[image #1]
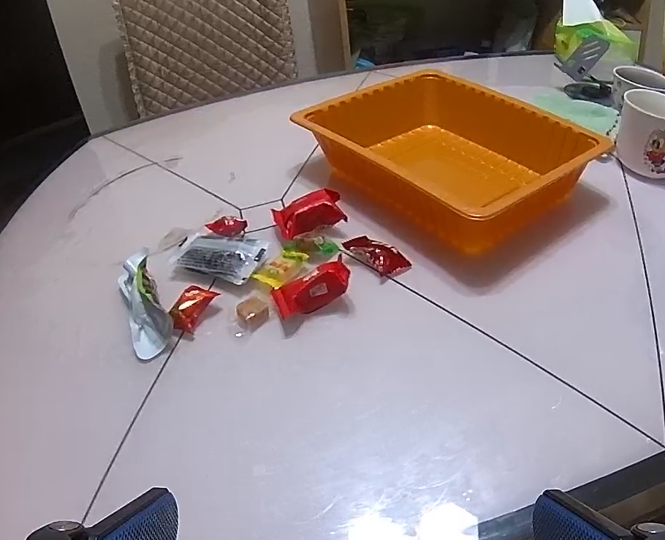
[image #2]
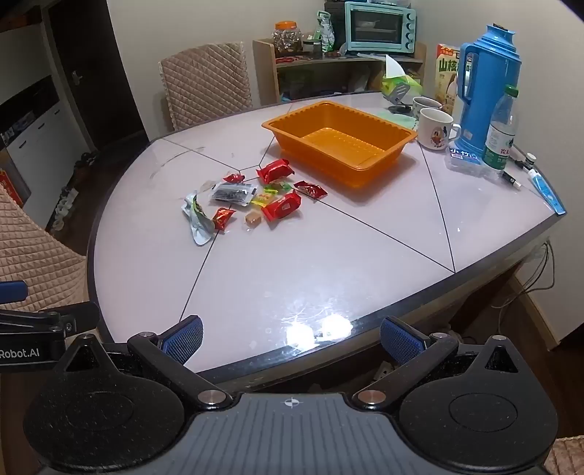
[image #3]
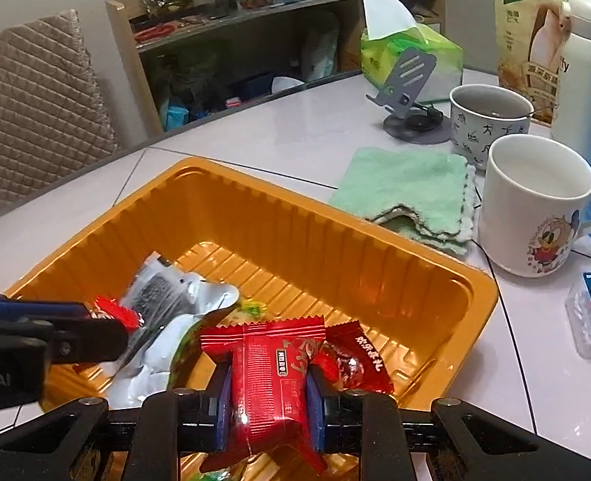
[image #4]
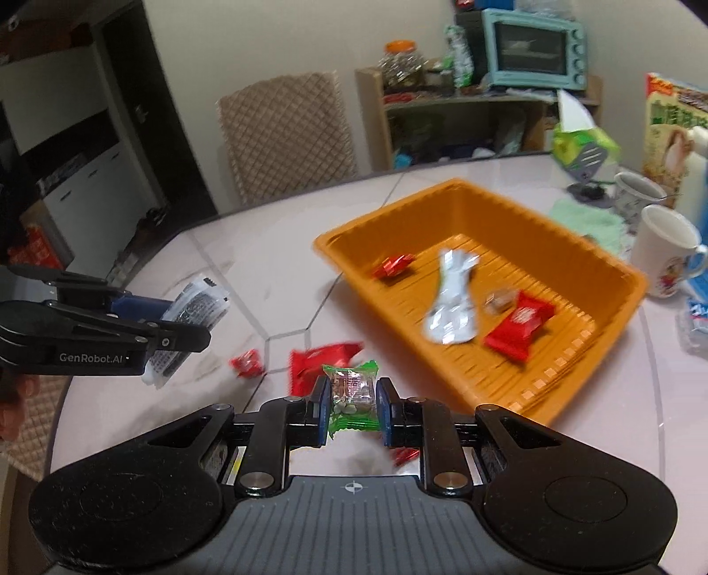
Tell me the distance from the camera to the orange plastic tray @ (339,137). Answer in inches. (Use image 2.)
24.3
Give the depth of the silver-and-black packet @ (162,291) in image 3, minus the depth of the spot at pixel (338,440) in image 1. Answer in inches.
-3.1
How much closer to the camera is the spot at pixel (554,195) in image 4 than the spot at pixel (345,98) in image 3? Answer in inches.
4.3
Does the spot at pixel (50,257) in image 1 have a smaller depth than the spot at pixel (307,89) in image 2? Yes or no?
Yes
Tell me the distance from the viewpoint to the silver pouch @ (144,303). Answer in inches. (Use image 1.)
17.3
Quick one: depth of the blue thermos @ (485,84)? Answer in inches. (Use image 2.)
16.2
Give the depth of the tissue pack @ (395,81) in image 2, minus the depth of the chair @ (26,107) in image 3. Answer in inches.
-6.8
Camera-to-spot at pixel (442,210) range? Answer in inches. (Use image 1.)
18.2
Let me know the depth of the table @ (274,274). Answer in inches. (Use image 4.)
16.7
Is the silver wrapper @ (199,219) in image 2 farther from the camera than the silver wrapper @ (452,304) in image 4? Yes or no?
Yes
